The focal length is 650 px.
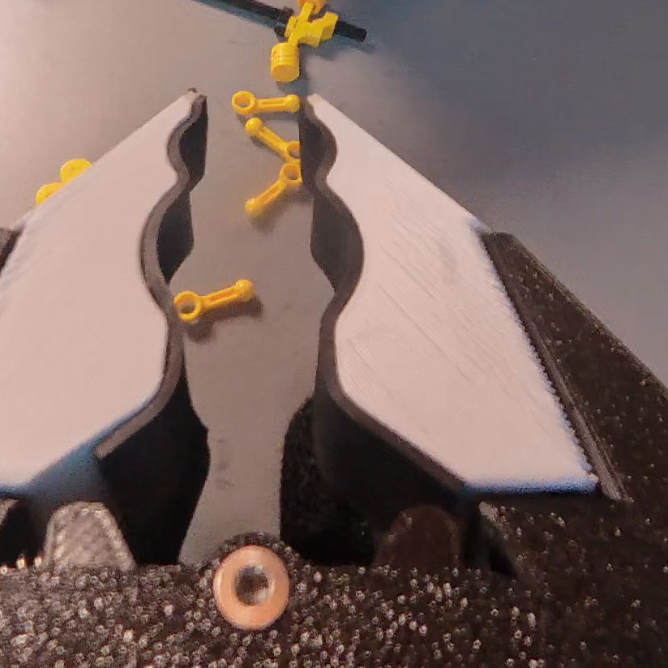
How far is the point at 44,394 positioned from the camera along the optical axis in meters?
0.073

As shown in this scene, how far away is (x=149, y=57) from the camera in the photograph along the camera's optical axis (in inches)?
7.96

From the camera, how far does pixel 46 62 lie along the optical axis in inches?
7.60

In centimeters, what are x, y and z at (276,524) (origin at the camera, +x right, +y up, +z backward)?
(-1.5, -4.2, -16.9)

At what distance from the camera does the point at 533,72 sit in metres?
0.235

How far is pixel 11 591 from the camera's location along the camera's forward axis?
5.6 centimetres

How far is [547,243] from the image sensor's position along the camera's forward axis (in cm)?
21.1

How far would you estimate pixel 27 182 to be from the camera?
180mm

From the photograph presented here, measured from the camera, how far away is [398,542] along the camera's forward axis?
0.066m

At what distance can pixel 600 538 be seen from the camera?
69 millimetres
